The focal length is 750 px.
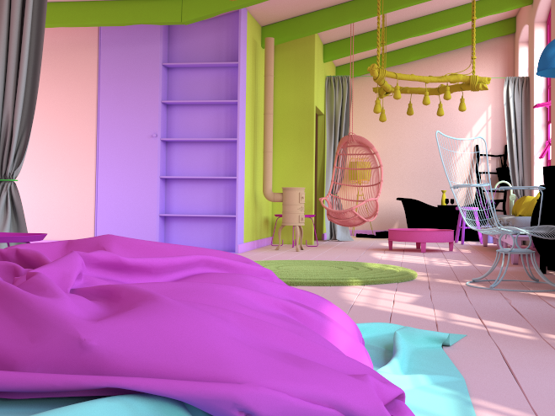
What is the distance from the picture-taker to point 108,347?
157cm

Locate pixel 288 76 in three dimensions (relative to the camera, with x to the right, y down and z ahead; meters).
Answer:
(0.17, -2.00, 11.23)

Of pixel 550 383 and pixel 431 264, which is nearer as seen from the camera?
pixel 550 383

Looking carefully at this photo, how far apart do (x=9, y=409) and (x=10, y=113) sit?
3518 mm

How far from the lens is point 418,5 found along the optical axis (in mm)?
11174

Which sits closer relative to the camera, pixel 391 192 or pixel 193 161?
pixel 193 161

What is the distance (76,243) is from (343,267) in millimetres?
4094

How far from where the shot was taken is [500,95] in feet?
45.3

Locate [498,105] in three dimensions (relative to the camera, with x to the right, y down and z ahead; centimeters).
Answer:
(414, -192, 1381)

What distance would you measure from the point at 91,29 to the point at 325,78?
175 inches

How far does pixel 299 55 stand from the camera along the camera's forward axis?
1120 centimetres

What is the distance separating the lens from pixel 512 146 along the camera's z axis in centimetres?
1203

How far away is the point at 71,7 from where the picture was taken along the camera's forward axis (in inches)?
341

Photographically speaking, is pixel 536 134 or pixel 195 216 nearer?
pixel 195 216

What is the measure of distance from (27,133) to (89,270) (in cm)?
284

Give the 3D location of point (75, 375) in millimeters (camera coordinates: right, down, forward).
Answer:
(-400, 331, 1511)

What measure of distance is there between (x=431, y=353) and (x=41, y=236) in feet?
6.72

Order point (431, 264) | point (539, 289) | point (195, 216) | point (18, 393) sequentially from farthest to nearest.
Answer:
1. point (195, 216)
2. point (431, 264)
3. point (539, 289)
4. point (18, 393)

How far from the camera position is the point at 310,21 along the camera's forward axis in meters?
10.2

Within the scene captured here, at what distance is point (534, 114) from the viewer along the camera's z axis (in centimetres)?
1156

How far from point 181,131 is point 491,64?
7018 millimetres

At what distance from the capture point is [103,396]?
163cm

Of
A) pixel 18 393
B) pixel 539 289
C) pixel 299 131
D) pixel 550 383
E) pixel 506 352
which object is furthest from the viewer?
pixel 299 131
